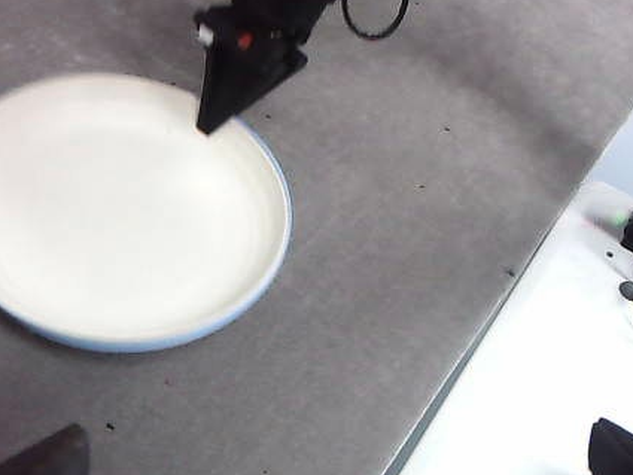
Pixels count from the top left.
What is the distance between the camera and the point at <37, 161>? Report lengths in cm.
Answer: 49.4cm
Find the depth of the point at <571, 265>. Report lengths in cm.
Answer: 54.8cm
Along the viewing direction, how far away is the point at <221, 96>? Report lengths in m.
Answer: 0.501m
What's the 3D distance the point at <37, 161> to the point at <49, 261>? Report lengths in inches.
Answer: 3.2in
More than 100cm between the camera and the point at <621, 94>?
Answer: no
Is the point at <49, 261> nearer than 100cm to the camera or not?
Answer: yes
